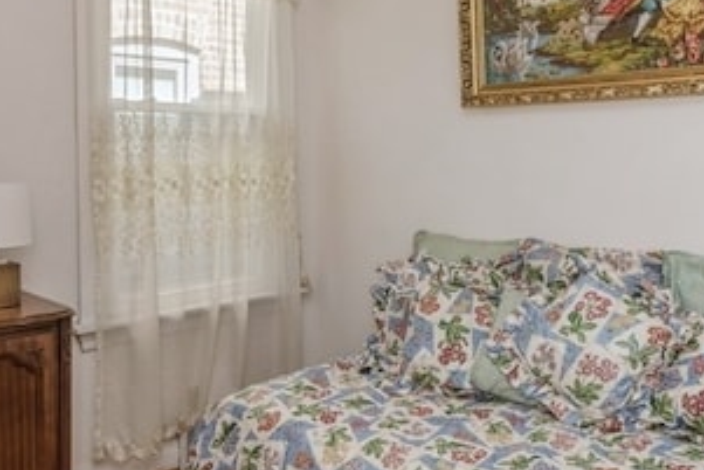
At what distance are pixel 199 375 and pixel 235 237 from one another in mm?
592

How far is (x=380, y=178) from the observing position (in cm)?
345

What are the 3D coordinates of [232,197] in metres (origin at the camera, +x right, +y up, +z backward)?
(-0.50, 0.16, -3.28)

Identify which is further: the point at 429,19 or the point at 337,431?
the point at 429,19

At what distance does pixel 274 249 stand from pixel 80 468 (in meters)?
1.15

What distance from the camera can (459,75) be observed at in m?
3.09

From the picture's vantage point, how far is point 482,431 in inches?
87.2

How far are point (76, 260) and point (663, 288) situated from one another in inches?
81.1

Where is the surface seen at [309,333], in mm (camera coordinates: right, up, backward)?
(-201, -464, -3771)

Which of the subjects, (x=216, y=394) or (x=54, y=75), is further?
(x=216, y=394)

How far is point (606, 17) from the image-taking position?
2.62m

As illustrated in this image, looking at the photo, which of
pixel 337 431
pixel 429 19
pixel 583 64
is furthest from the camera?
pixel 429 19

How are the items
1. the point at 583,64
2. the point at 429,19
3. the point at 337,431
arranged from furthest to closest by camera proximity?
1. the point at 429,19
2. the point at 583,64
3. the point at 337,431

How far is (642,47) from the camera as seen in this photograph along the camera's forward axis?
8.32 feet

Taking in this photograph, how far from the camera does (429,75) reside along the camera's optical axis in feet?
10.5

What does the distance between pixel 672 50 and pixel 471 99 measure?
0.80 m

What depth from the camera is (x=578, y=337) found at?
232cm

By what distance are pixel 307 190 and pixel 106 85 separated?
1121 mm

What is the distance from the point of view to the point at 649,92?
2.53 meters

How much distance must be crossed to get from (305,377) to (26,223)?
3.39 feet

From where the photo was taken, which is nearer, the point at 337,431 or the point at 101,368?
the point at 337,431

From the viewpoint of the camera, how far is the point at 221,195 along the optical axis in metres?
3.24

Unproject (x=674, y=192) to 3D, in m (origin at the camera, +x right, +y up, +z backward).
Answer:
(1.06, 0.14, -2.53)
